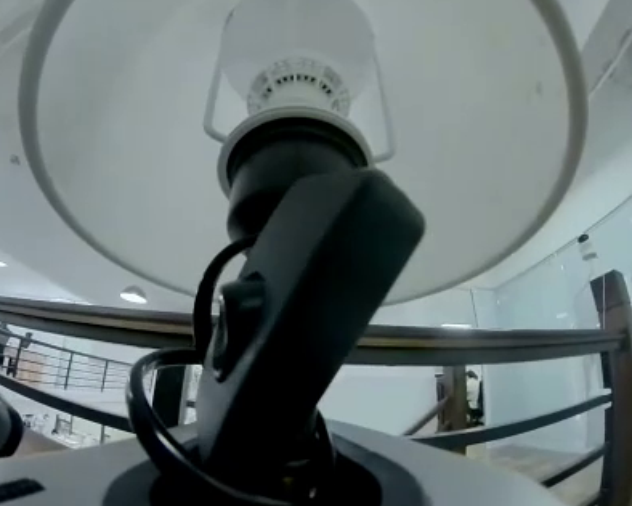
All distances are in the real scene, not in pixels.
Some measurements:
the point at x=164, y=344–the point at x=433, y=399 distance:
230.8cm
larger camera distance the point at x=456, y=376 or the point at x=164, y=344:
the point at x=456, y=376
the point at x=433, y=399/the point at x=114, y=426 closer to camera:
the point at x=114, y=426
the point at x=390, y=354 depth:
45.5cm
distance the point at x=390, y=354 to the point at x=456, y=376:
192.1cm
